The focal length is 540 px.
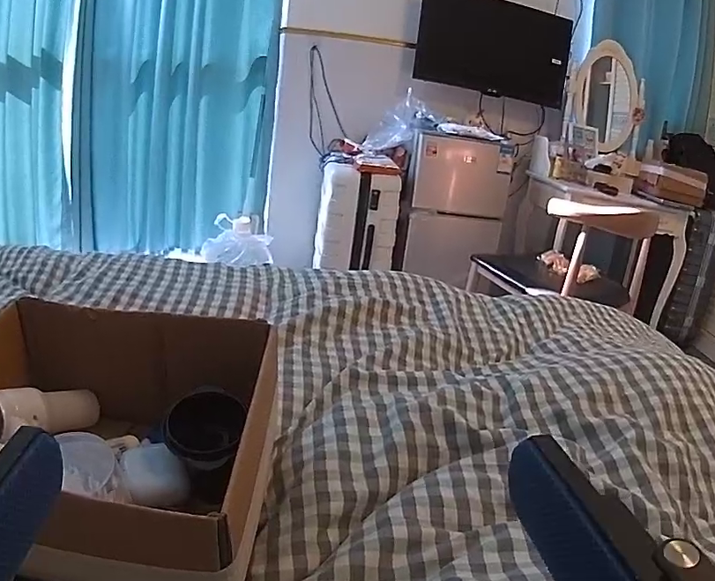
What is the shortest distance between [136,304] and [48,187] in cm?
176.6

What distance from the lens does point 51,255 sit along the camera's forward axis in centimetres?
71.3

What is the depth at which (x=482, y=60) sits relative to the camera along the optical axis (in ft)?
7.20

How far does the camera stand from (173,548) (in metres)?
0.23

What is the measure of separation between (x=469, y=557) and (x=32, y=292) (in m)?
0.61

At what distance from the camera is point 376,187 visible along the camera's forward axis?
1969mm

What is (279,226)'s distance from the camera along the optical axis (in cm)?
242.2

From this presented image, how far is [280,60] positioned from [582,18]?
57.74 inches

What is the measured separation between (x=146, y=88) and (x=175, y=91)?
0.439 feet

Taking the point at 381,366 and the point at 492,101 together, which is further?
the point at 492,101

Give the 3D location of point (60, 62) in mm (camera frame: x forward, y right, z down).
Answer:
(1913, -1237, -977)

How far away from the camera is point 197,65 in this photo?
2.17 m

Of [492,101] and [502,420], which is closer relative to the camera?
[502,420]

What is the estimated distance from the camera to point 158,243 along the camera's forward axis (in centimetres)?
243.2

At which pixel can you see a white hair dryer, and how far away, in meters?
[42, 411], 0.342 meters

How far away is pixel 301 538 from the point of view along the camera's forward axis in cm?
33.4

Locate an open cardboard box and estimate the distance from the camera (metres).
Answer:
(148, 537), 0.228 metres

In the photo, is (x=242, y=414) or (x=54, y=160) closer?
(x=242, y=414)

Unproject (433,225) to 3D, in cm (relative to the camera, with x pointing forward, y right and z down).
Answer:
(211.2, 29.9, -25.3)

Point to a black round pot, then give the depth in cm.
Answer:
(205, 427), 34.8 cm

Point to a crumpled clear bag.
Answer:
(91, 466)
